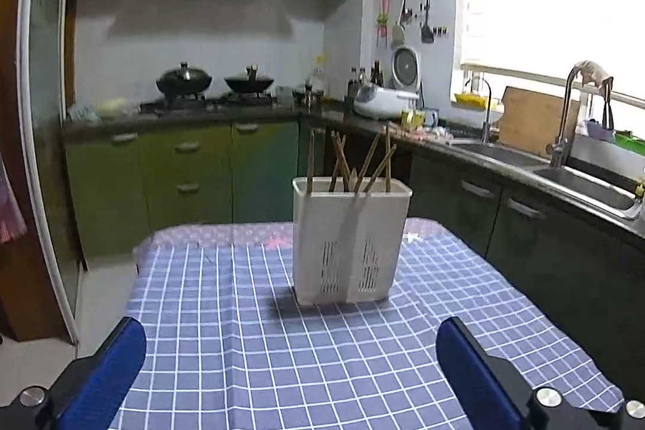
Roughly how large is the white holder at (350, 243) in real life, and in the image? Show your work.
Physical span ≈ 14.1 cm
Edge pixels: (293, 241), (401, 240)
Span in pixels = sqrt((401 - 293)^2 + (241 - 240)^2) = 108 px
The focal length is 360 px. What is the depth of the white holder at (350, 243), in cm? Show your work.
Depth = focal length * physical span / span in pixels = 360 * 14.1 / 108 = 47.0 cm
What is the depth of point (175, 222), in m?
1.907
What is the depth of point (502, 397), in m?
0.069
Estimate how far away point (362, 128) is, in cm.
147.8
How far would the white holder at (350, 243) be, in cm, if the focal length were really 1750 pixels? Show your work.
Depth = focal length * physical span / span in pixels = 1750 * 14.1 / 108 = 228.5 cm
